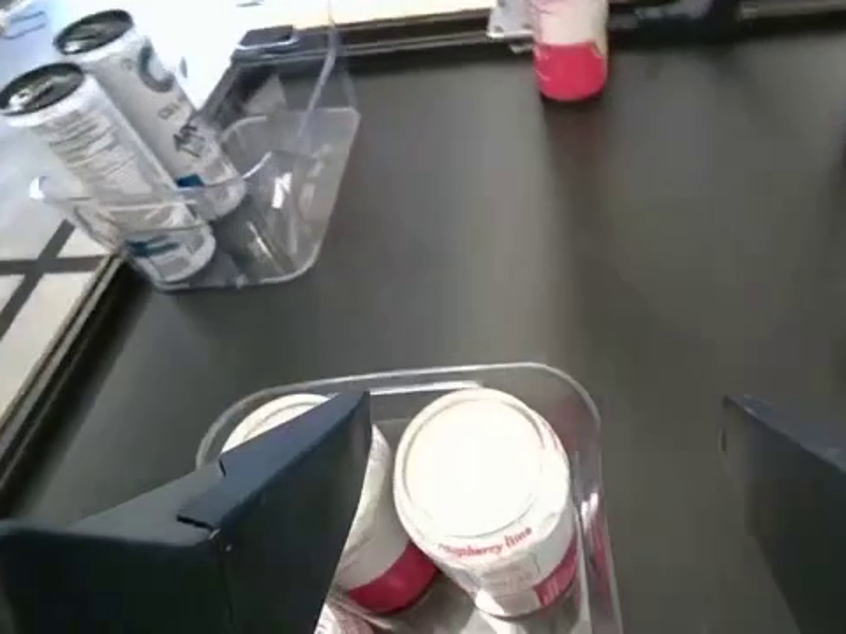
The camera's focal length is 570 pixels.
Q: If the image were spun half a turn in its own plane, would the silver can at pixel column 99, row 41 lie to the left or right of the silver-white soda can at pixel column 386, row 573?
A) left
B) right
A: B
Q: Suppose the silver can at pixel column 99, row 41 and the silver-white soda can at pixel column 386, row 573 trade spots. Would the silver can at pixel column 99, row 41 then be the one farther left in the image?
A) yes
B) no
A: B
